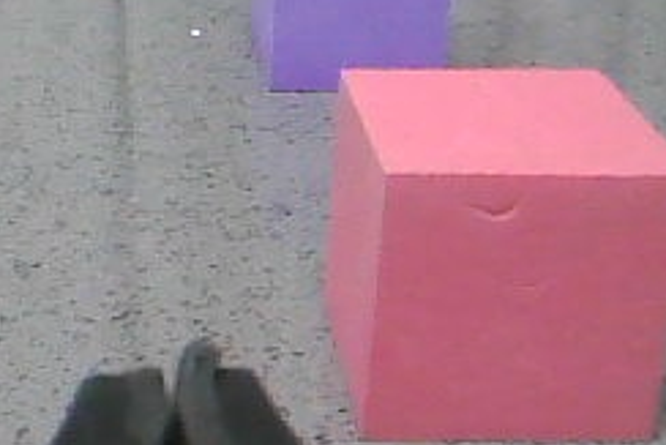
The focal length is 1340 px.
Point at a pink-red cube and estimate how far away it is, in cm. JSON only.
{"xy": [511, 203], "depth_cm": 25.5}
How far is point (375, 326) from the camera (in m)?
0.267
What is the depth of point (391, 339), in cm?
26.8
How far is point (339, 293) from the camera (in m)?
0.307
